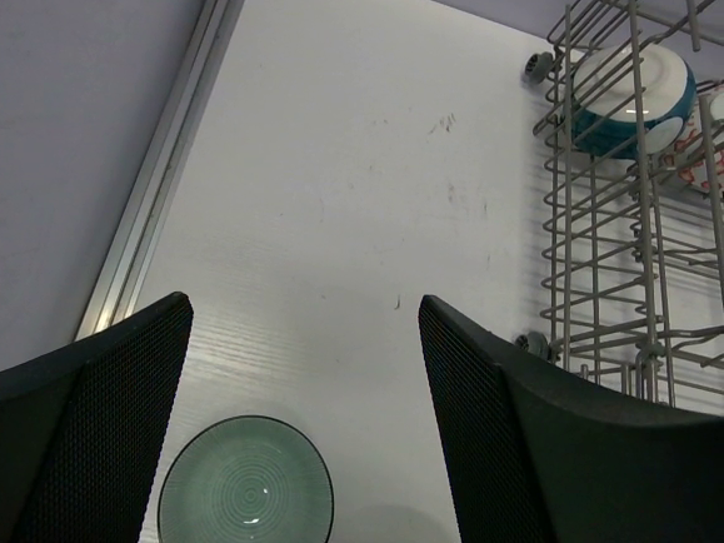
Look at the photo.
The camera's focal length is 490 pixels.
> How far would the fingers have to move in a straight line to touch the pale green bowl located at (250, 481)?
Roughly 9.7 in
